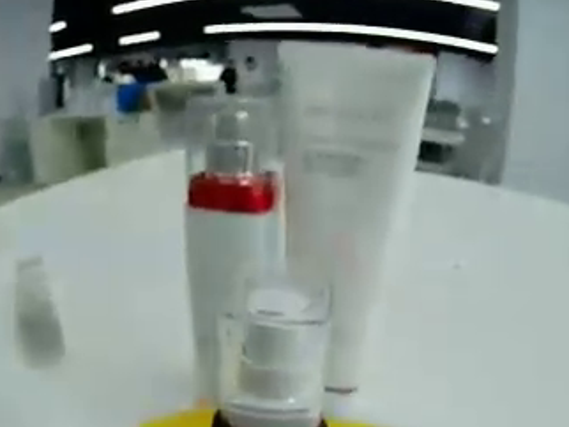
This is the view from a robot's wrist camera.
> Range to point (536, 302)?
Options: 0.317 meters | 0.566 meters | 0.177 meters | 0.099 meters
0.317 meters
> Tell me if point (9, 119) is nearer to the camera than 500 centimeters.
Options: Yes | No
Yes
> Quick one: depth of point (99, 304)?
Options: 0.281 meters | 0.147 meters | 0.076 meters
0.281 meters
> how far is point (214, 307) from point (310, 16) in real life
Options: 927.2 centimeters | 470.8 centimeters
470.8 centimeters
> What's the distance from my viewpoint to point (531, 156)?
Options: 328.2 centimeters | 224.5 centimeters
224.5 centimeters
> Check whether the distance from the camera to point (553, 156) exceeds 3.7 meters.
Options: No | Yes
No
